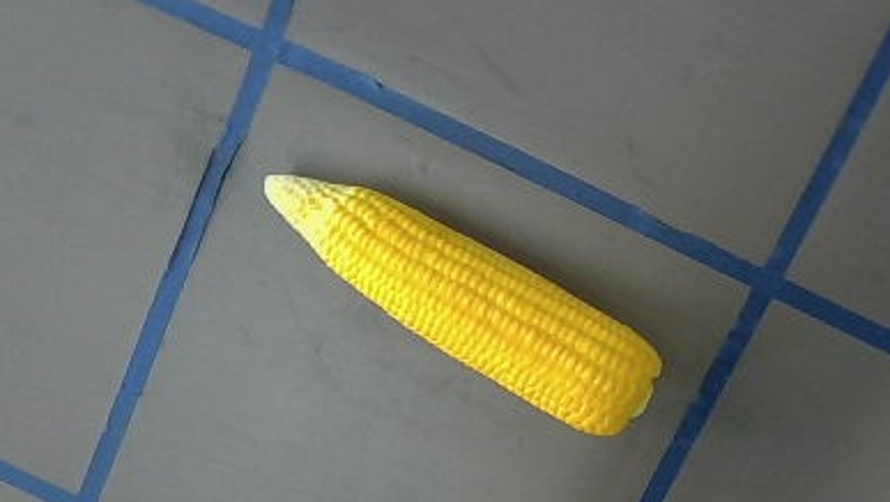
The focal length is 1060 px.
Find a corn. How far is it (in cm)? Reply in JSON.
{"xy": [493, 314], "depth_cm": 43.2}
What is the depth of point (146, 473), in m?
0.507
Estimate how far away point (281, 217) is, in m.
0.477
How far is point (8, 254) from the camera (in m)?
0.489
